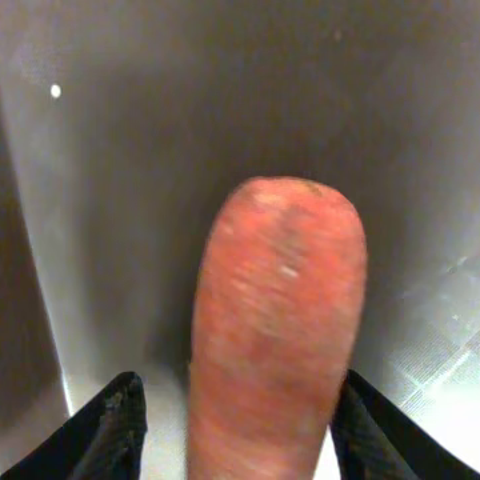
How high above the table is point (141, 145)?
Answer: 0.000 metres.
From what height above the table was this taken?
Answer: 0.088 metres.
